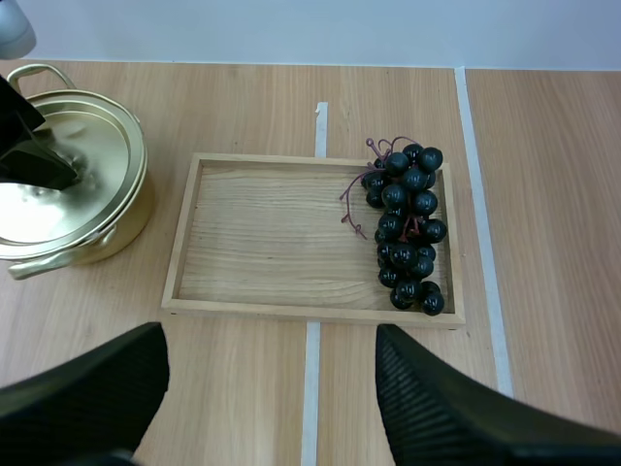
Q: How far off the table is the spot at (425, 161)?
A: 7.6 centimetres
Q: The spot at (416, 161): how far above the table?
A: 6.3 centimetres
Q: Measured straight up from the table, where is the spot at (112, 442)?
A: 24.9 centimetres
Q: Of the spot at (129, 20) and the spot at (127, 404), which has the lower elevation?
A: The spot at (129, 20)
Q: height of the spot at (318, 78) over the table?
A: 0.0 centimetres
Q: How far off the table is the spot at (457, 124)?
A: 0.0 centimetres
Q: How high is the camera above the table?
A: 34.6 centimetres
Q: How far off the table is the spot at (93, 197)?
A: 7.2 centimetres
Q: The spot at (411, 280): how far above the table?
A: 4.6 centimetres
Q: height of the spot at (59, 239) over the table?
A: 7.5 centimetres
